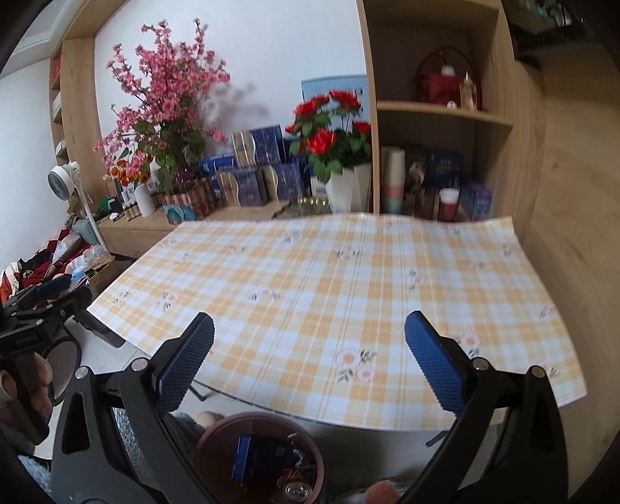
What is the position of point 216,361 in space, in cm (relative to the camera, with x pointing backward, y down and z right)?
(-35.1, 19.0, -15.9)

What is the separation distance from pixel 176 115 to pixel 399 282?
1.163m

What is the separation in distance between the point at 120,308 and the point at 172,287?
176 mm

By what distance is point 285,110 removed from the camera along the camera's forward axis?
0.943 meters

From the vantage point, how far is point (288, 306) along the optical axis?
0.453m

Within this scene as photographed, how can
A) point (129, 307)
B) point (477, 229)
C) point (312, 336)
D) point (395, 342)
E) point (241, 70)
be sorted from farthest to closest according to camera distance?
point (241, 70) > point (477, 229) > point (129, 307) > point (312, 336) > point (395, 342)

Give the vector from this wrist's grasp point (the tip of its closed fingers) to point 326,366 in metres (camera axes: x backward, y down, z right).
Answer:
(-0.203, 0.143, 0.024)

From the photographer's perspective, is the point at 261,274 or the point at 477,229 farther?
the point at 477,229

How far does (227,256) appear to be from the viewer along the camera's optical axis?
0.633 m

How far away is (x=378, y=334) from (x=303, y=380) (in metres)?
0.145

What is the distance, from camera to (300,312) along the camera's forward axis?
1.432ft

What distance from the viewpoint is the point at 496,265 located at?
46.3 cm

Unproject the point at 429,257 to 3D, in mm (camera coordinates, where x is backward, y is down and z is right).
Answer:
(-522, 20, 284)

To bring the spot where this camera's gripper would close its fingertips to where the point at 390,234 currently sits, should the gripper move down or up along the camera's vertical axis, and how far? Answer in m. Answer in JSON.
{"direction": "up", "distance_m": 0.076}

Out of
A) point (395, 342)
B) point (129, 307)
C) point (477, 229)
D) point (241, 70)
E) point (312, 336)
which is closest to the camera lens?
point (395, 342)

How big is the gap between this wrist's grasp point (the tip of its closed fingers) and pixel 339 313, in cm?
30.9

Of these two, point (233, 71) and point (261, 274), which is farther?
point (233, 71)

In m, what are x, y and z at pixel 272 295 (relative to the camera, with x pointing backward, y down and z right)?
(-0.483, 0.096, -0.077)

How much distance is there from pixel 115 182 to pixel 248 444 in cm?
206.9

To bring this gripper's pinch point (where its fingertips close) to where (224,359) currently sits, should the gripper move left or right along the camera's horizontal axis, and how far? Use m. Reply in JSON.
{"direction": "left", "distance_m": 0.146}

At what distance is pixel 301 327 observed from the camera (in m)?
0.406

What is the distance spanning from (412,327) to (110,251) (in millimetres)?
2079

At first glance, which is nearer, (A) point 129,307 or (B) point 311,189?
(A) point 129,307

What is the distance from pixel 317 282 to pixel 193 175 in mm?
985

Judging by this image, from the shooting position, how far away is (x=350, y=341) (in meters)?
0.366

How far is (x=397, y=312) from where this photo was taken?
0.404 meters

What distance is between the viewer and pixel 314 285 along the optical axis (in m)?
0.495
